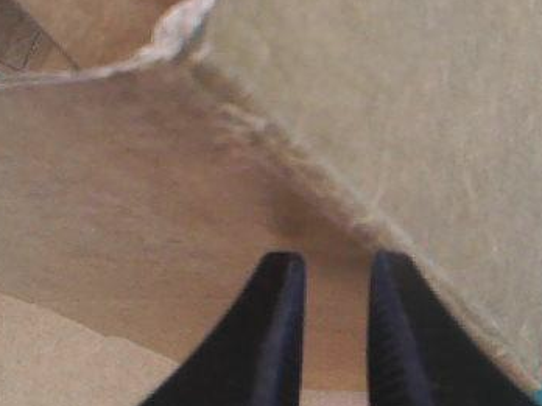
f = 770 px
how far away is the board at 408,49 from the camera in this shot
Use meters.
0.128
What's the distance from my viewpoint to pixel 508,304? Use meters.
0.185
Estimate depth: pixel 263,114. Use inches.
3.7
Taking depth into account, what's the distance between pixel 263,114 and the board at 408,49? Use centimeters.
4.4
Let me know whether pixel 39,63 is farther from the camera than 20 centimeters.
Yep
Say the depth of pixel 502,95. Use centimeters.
17.2
